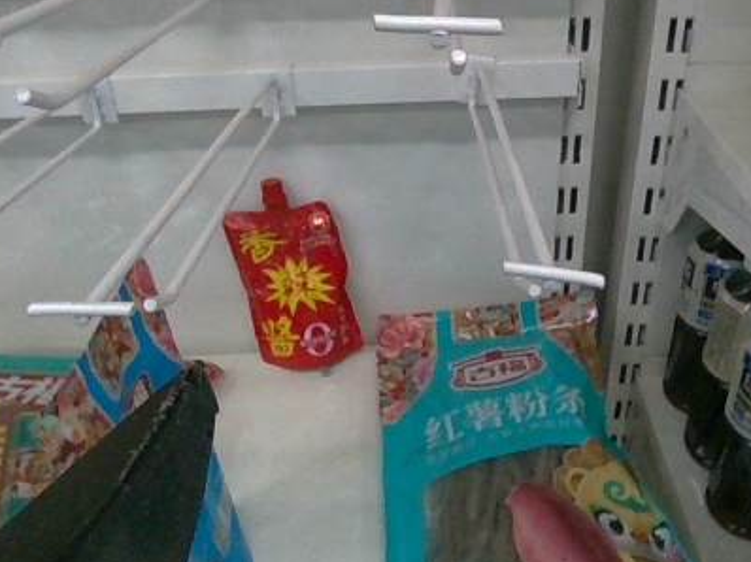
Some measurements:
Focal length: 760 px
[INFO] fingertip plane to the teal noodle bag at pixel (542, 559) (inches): 8.4
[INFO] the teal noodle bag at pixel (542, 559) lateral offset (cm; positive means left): -4.7
